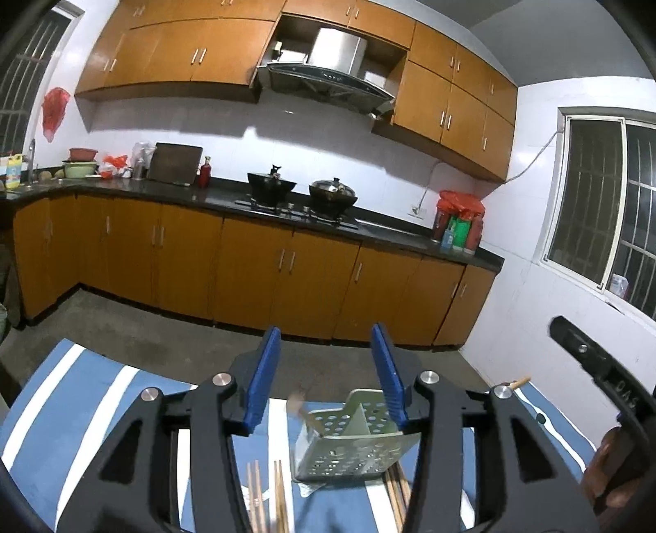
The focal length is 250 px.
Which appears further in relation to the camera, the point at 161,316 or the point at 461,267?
the point at 461,267

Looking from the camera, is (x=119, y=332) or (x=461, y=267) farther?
(x=461, y=267)

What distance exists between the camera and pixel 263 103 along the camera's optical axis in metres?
1.530

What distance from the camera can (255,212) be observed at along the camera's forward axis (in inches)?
48.93

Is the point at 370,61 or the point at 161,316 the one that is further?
the point at 370,61

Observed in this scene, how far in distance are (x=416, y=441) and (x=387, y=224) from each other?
6.086 ft

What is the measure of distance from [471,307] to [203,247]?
6.163 ft

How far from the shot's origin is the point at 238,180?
5.522 ft

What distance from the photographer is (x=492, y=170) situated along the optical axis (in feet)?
5.183

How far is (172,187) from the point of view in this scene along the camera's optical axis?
136.2 centimetres

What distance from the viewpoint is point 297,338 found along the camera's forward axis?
1585 millimetres

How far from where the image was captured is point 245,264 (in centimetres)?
132.8

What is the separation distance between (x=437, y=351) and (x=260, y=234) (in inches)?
62.03

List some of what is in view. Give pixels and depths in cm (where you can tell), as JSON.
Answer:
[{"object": "concrete floor", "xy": [164, 328], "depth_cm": 125.8}, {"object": "range hood", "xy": [328, 70], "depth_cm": 112.3}, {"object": "caddy", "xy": [357, 447], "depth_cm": 20.9}, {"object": "striped tabletop", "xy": [103, 394]}]

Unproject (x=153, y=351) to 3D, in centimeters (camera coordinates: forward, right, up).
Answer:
(105.8, -92.7, -45.2)

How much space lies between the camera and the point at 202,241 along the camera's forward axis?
48.91 inches

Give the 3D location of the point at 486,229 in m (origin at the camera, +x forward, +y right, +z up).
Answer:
(1.825, 1.352, 0.309)

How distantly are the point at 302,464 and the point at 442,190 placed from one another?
2.196 meters
